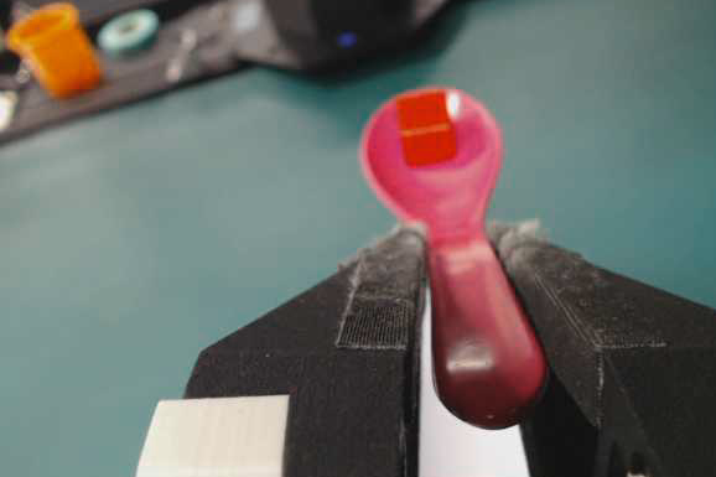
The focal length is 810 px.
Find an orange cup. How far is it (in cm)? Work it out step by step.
Position in the image: (51, 40)
Edges: (36, 11), (69, 94)
Span in the image = sqrt((69 - 36)^2 + (94 - 11)^2) = 89 px
True span ≈ 7.6 cm
Depth = focal length * true span / span in the image = 810 * 7.6 / 89 = 69.2 cm
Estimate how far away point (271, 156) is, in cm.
58.1
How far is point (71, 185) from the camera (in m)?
0.617
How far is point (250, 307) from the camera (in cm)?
47.5
